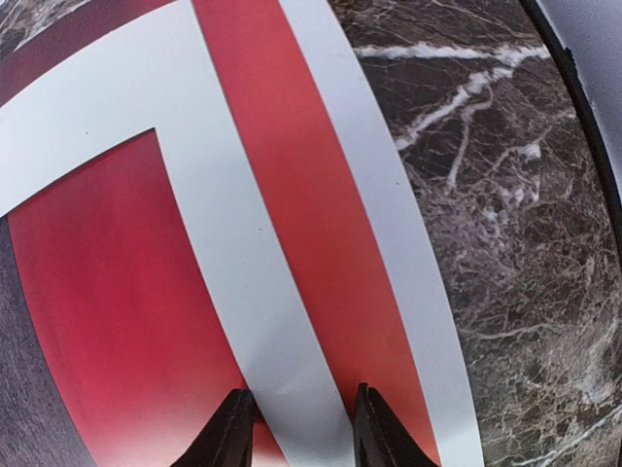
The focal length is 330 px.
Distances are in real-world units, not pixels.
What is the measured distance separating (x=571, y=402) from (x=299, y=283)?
0.13 m

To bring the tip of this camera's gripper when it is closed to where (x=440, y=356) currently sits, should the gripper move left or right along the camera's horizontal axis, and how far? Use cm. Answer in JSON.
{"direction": "right", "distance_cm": 4.5}

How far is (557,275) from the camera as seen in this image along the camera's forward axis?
100 millimetres

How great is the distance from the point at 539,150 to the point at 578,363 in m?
0.09

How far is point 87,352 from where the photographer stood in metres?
0.10

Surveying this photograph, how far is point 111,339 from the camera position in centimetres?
9.7

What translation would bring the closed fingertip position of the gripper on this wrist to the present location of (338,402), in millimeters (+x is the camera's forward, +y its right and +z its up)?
(3, 11, -1)

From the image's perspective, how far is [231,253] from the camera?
9.8 cm

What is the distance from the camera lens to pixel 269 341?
0.320ft

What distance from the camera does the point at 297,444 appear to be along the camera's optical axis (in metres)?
0.10

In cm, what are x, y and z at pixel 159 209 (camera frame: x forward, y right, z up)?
(9.9, -4.5, 0.8)

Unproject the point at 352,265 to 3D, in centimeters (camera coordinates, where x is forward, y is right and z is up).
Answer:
(9.8, 1.5, -0.9)

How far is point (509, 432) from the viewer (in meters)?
0.10

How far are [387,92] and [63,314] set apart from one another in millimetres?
138

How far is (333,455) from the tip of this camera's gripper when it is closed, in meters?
0.03

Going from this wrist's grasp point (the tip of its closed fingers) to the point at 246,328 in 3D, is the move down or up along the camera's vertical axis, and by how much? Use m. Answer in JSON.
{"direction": "up", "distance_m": 0.023}

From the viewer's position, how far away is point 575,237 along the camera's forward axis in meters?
0.10

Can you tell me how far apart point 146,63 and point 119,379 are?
0.371 feet

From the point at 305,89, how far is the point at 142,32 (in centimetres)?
7.0

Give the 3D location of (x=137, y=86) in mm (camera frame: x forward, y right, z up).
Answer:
(101, -59, 53)

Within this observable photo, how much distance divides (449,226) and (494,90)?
0.06 m

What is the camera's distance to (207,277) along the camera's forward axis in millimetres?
98
